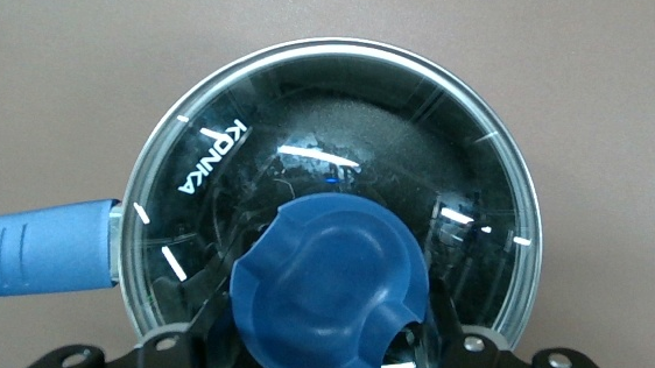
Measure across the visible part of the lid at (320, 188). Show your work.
Actual span ≈ 16.4 cm
Endpoints: (129, 183), (534, 195)
Span in pixels = √((534 - 129)² + (195 - 183)²) = 405 px
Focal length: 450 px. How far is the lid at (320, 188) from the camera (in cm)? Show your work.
Depth = focal length × actual span / span in pixels = 450 × 16.4 / 405 = 18.2 cm
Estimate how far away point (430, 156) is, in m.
0.189
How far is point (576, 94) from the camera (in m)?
0.275
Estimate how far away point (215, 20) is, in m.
0.268
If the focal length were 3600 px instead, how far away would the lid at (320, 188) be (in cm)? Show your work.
Depth = focal length × actual span / span in pixels = 3600 × 16.4 / 405 = 145.8 cm
